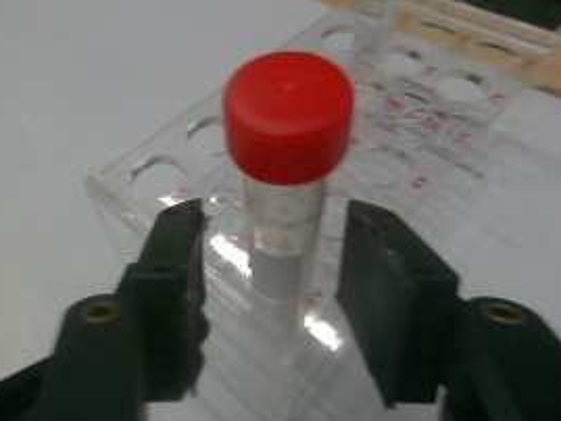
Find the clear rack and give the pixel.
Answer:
(422,121)

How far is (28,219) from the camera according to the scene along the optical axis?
210mm

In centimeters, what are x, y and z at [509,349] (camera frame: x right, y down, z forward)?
(3.2, 2.0, 6.7)

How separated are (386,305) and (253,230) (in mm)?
27

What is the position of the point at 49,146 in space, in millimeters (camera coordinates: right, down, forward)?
(-130, -36, 242)

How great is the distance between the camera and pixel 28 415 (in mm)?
62

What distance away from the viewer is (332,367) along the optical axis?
171mm

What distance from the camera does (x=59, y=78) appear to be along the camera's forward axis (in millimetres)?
281

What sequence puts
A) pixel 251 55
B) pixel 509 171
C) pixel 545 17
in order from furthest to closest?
1. pixel 545 17
2. pixel 251 55
3. pixel 509 171

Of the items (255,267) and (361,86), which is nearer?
(255,267)

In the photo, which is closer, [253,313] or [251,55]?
[253,313]

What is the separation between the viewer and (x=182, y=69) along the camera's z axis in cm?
28.5

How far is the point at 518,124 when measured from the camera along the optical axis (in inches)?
10.05

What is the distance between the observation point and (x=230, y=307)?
108 millimetres

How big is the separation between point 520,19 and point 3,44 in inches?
60.91

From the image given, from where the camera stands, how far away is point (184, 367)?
76 mm

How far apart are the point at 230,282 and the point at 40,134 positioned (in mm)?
201

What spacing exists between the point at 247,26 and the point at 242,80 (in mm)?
272

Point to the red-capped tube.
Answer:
(284, 163)
